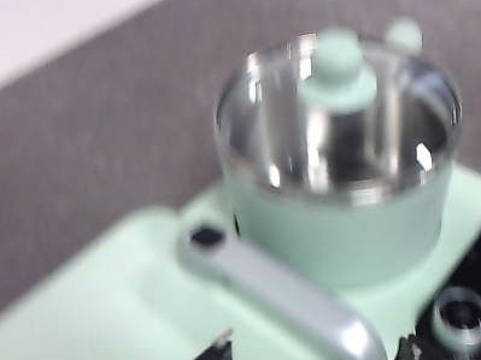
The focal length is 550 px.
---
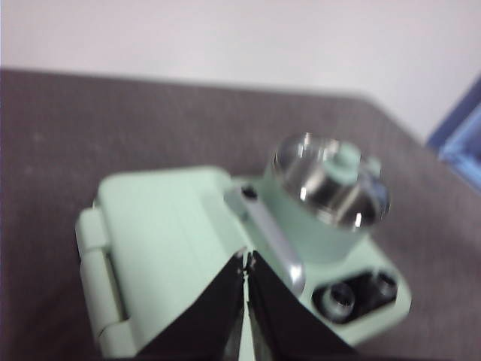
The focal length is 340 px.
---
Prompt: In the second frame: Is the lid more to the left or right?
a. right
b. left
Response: a.

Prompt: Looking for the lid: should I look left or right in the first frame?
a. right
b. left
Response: a.

